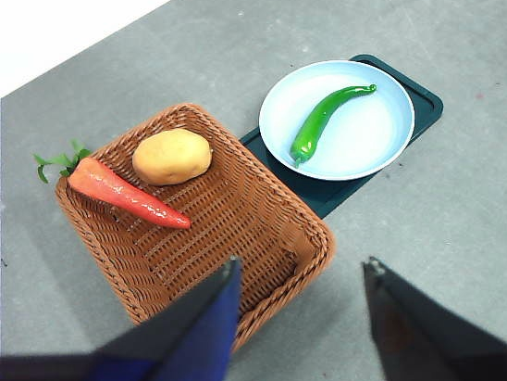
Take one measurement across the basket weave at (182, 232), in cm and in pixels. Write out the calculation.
True size ≈ 19.6 cm
Opposite edges: (117, 293), (259, 162)
Size in pixels = sqrt((259 - 117)^2 + (293 - 162)^2) = 193 px
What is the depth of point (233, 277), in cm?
11.7
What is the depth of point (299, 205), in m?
0.439
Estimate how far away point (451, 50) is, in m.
0.635
